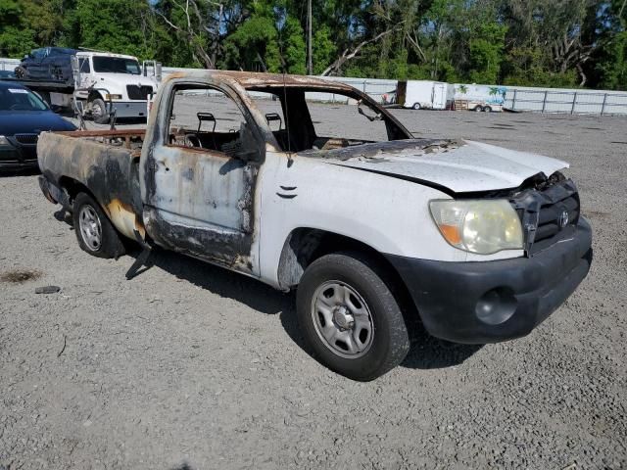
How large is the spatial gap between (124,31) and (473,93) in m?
33.7

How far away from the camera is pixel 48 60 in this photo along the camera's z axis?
64.7ft

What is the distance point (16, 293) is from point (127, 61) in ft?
50.5

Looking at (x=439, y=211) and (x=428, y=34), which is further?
(x=428, y=34)

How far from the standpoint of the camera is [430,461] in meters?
2.54

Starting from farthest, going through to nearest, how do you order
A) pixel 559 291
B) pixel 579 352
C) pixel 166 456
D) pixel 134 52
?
pixel 134 52, pixel 579 352, pixel 559 291, pixel 166 456

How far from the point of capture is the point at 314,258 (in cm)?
350

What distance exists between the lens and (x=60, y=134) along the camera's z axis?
17.4 ft

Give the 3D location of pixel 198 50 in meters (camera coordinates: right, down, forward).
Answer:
(-11.53, -18.50, 52.91)

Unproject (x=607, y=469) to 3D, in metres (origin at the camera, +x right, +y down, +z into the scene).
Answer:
(1.39, 1.11, 2.50)

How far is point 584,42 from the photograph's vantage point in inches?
2357

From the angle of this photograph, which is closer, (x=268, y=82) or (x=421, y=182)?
(x=421, y=182)

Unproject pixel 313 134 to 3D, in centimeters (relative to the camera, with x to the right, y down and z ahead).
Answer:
(0, -99, 520)

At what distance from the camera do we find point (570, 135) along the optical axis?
776 inches

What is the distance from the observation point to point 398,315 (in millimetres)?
2904

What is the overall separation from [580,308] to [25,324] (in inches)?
166

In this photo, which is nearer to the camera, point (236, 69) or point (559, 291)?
point (559, 291)

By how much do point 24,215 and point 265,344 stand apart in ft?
15.1

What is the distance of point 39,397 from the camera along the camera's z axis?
2.99 m

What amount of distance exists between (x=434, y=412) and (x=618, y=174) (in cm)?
944

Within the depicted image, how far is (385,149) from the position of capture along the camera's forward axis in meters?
3.72

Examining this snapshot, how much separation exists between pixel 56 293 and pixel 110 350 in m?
1.20

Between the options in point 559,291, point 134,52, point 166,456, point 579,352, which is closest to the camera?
point 166,456
